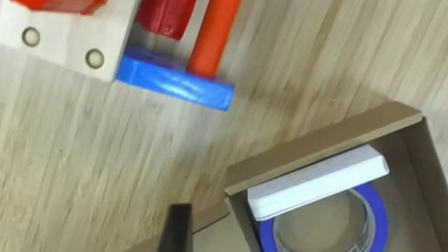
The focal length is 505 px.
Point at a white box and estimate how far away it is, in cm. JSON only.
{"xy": [317, 182], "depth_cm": 32.9}
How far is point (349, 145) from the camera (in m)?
0.349
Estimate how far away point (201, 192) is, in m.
0.432
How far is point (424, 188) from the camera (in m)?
0.409
